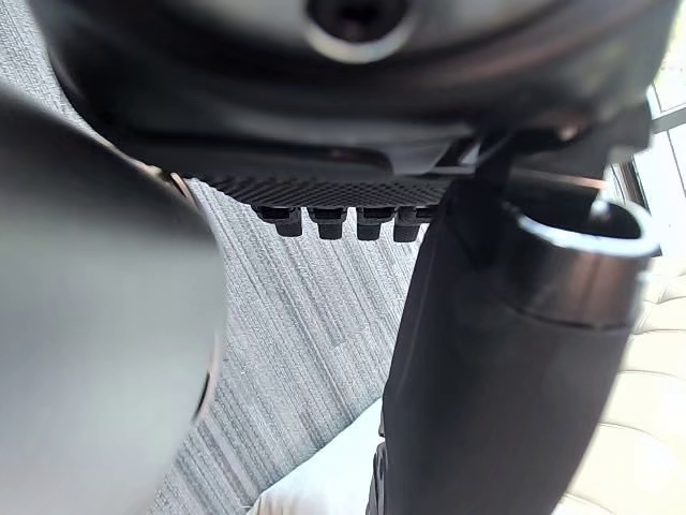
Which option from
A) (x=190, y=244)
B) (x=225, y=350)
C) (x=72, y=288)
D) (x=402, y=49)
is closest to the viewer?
(x=402, y=49)

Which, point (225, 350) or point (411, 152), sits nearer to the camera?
point (411, 152)

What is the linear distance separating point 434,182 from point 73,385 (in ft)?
0.262

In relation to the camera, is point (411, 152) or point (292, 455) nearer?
point (411, 152)

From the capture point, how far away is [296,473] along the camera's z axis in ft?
1.837

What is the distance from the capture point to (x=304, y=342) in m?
0.648

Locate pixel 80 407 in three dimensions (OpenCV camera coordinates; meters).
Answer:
(-0.055, 0.026, 0.063)

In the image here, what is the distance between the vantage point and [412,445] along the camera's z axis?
0.067 metres

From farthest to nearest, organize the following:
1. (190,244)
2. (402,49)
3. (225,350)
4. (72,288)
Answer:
(225,350) → (190,244) → (72,288) → (402,49)

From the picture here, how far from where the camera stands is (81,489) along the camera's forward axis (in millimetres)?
66

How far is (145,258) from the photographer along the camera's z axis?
0.081 m

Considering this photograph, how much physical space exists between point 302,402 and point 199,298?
581 millimetres

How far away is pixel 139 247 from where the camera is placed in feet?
0.259

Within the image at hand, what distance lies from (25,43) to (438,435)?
0.756 metres

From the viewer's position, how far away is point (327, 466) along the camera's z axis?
1.828 ft

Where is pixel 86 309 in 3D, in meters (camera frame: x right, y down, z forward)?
(-0.054, 0.007, 0.064)

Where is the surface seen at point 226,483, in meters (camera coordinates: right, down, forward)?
(-0.230, 0.370, 0.564)

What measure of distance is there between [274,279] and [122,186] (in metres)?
0.556

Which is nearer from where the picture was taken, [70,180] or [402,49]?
[402,49]

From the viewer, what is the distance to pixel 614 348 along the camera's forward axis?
50mm

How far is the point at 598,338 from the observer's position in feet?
0.160

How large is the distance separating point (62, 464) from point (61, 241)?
0.043 meters

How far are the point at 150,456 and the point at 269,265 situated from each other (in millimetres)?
548
